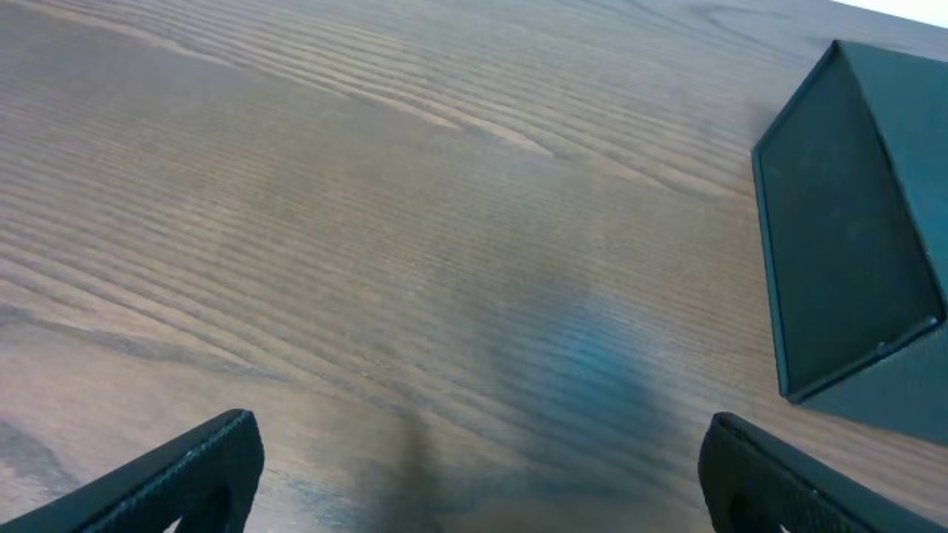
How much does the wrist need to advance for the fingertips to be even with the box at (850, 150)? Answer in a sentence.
Ignoring sideways offset, the box is ahead of the fingertips along the gripper's axis by 155 millimeters.
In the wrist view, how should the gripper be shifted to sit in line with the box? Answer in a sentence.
In the wrist camera view, aligning the jaws with the box takes a move of 176 millimeters to the right and 23 millimeters up.
